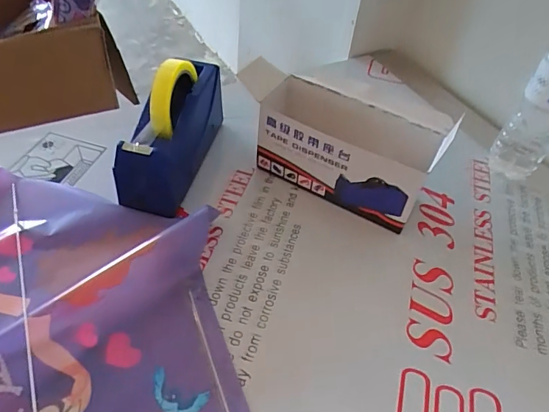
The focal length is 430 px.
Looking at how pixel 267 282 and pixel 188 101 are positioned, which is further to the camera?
pixel 188 101

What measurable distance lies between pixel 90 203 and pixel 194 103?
0.178 metres

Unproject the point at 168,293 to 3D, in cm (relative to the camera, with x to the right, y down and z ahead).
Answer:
(-11.0, 9.1, 44.7)

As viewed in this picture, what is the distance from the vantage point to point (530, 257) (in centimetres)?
51.5

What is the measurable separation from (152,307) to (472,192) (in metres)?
0.432

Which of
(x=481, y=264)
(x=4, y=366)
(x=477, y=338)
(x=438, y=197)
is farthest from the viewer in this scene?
(x=438, y=197)

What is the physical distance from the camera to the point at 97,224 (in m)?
0.507

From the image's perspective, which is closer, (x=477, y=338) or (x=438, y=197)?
(x=477, y=338)

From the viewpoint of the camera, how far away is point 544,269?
1.647 feet

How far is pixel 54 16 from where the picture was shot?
1.028 meters

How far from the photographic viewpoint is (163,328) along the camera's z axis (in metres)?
0.427

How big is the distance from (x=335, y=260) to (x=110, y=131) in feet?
1.236

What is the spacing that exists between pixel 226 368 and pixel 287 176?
0.259 metres

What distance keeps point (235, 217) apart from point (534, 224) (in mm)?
379

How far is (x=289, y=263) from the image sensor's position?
0.490m

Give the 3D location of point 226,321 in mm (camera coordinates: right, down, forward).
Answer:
(-49, 118, 440)

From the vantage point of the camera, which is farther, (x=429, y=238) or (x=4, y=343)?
(x=429, y=238)

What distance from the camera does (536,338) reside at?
443mm

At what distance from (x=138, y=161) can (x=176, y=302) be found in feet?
0.510

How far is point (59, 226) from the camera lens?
0.506 metres

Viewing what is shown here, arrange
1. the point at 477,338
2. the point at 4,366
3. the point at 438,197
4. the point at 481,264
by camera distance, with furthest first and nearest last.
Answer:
the point at 438,197 > the point at 481,264 > the point at 477,338 > the point at 4,366

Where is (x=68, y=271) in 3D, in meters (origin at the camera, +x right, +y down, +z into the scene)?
(-0.223, 0.071, 0.468)

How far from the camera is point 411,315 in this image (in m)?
0.456
